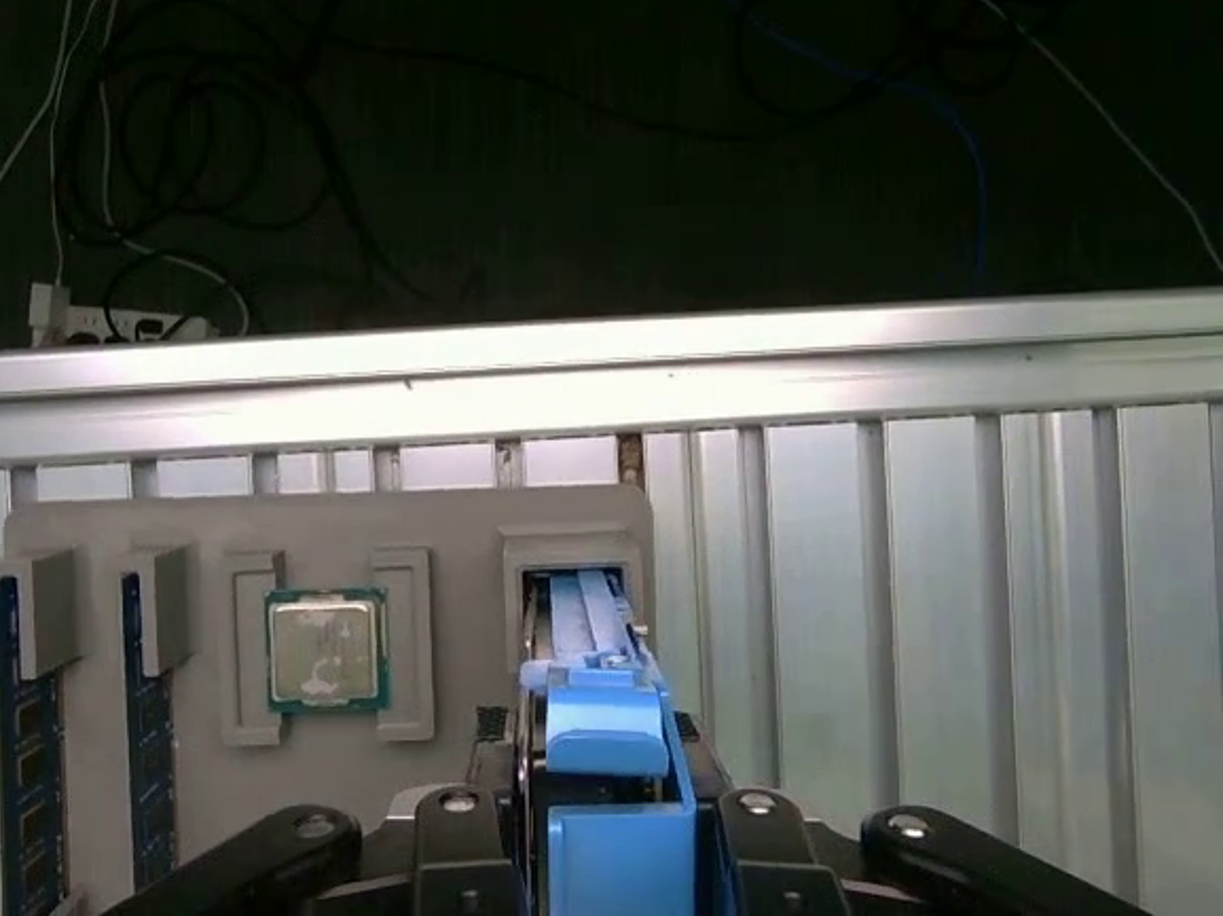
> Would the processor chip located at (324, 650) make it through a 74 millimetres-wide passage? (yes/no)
yes
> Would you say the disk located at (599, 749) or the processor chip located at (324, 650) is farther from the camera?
The processor chip is the more distant one.
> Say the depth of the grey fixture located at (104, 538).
It's about 266 millimetres away.
